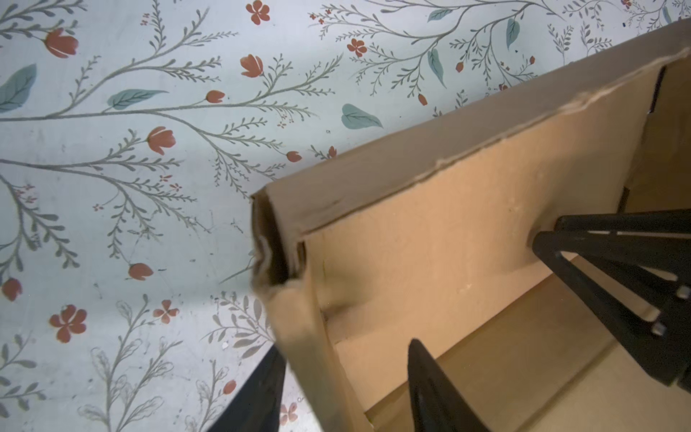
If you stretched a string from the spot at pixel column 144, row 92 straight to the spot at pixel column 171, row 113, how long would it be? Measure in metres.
0.019 m
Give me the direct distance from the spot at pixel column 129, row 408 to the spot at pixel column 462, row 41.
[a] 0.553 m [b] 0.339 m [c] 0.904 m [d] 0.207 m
b
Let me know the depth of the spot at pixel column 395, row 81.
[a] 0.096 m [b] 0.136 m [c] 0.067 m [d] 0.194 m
d
